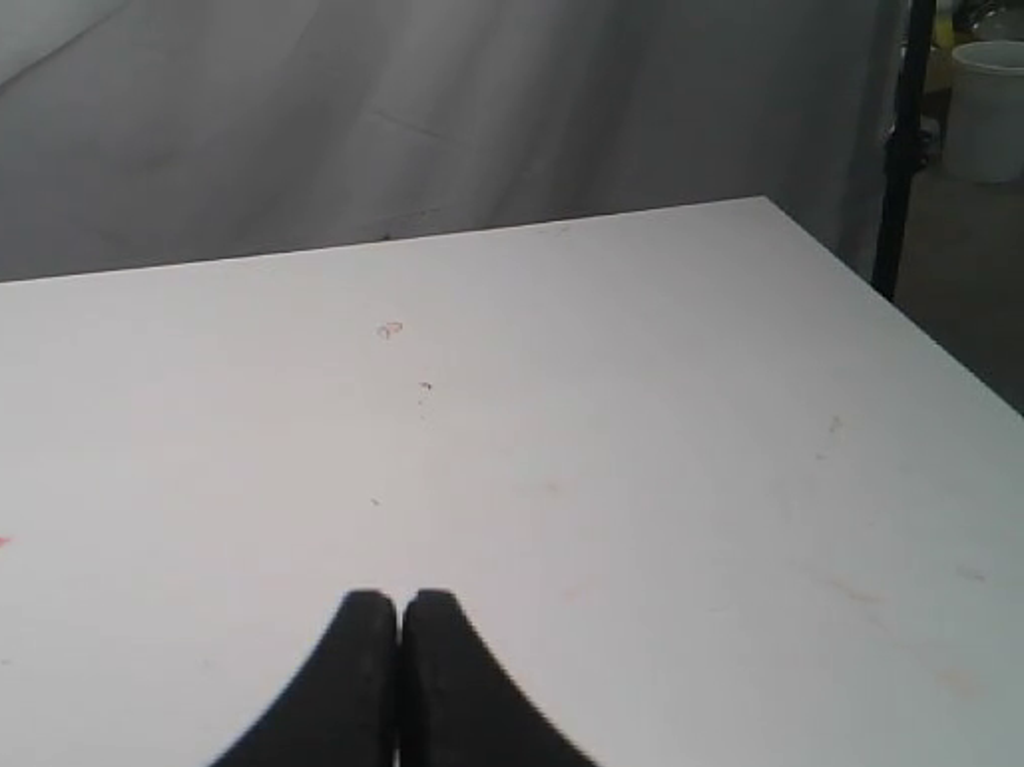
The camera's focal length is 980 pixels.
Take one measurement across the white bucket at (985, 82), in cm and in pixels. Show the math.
Actual size: about 36.6 cm
Edge pixels: (983, 42), (983, 182)
Apparent size = 182 - 42 = 140 px
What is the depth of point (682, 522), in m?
0.411
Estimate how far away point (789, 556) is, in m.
0.389
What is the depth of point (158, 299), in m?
0.633
